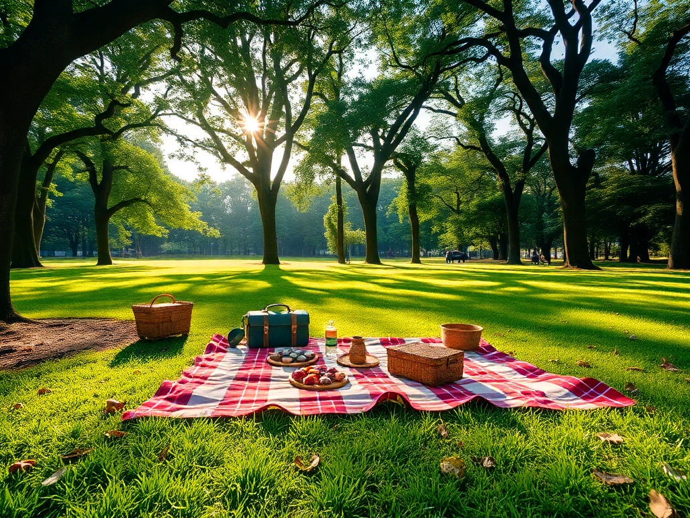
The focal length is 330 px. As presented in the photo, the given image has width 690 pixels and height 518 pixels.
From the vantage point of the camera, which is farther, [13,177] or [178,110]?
[178,110]

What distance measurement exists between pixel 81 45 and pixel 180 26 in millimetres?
2546

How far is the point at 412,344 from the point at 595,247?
61011 mm

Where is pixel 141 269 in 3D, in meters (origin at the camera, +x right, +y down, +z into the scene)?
(-12.99, 0.67, 20.41)

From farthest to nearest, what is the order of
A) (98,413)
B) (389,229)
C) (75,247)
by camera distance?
(389,229) > (75,247) > (98,413)

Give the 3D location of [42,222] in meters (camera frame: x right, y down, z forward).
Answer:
(-22.91, -2.76, 23.90)

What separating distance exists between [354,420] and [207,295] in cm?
772

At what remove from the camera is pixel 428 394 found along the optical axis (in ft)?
10.0

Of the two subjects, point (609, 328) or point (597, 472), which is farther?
point (609, 328)

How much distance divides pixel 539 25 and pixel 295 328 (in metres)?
25.0

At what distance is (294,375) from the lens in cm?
329

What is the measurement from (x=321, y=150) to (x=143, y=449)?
63.4 feet

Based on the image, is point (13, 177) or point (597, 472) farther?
point (13, 177)

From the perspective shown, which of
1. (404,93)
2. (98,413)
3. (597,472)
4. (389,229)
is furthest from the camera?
(389,229)

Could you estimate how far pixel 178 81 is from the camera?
1868 centimetres

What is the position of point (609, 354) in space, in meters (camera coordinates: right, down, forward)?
(3.39, 1.23, 4.35)

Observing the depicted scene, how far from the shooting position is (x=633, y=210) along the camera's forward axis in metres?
26.7

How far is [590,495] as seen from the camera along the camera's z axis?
1827 millimetres

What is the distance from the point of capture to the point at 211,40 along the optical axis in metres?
12.7

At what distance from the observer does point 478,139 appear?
24.7 meters

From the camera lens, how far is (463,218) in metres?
35.3

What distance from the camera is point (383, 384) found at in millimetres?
3254

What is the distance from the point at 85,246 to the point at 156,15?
69111 mm
